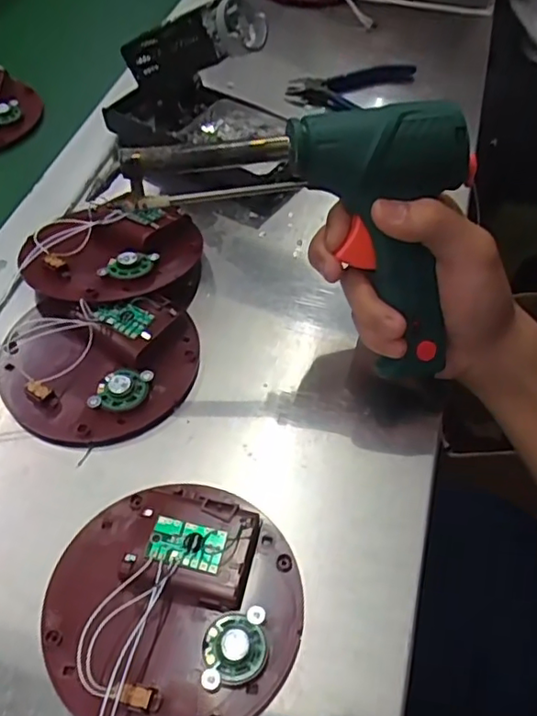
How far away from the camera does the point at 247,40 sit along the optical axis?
0.453 metres

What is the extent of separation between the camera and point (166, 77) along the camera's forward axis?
496 mm

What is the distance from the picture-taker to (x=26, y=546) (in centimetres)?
31.6

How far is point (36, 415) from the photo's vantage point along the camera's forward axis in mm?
356

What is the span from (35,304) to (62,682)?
0.824 feet

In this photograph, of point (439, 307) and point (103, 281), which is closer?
point (439, 307)

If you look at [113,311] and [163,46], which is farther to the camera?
[163,46]

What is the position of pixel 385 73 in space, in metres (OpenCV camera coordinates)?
(0.114, -0.274, 0.594)

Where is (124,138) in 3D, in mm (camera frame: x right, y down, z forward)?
(-127, -193, 541)

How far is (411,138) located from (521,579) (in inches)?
14.47

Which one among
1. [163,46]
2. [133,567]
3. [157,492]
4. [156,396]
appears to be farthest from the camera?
[163,46]

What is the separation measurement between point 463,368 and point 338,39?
527mm

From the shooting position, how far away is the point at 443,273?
31.9 centimetres

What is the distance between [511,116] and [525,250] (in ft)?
0.910

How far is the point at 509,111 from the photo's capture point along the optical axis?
75.8cm

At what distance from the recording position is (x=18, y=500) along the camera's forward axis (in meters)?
0.327

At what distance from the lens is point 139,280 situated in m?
0.389

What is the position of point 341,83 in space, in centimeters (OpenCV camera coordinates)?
(6.7, -25.4, 56.8)

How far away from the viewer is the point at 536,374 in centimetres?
35.2

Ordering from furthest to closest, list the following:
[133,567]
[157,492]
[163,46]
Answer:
[163,46] → [157,492] → [133,567]

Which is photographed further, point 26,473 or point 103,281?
point 103,281

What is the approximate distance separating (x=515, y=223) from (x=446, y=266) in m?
0.689
